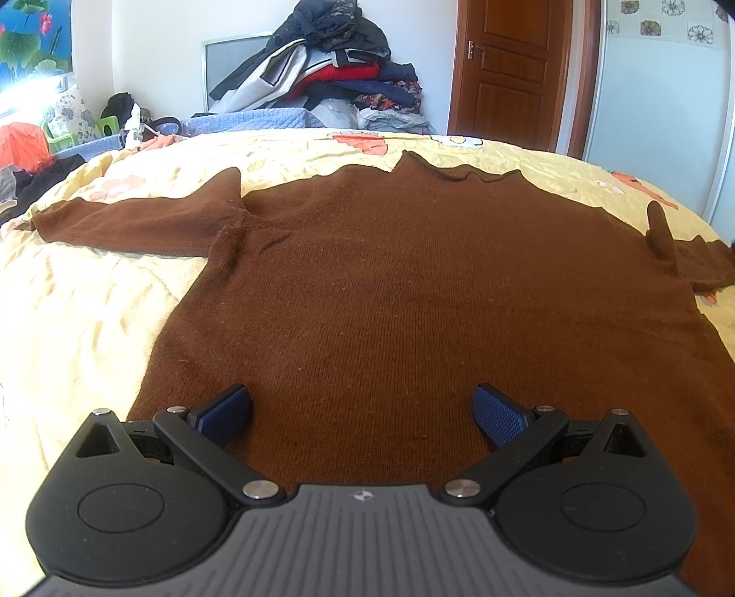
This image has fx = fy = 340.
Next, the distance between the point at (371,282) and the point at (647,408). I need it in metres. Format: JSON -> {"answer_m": 0.170}
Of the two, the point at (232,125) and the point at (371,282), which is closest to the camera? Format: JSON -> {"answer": "point at (371,282)"}
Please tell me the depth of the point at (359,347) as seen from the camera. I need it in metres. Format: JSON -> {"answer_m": 0.155}
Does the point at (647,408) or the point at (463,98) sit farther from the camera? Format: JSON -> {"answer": "point at (463,98)"}
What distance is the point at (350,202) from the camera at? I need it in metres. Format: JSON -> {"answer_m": 0.285}
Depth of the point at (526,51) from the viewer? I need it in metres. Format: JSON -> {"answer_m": 1.719}
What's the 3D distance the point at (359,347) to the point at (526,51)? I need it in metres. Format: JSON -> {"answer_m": 2.666}
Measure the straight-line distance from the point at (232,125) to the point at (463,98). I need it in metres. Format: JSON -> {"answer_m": 1.861}
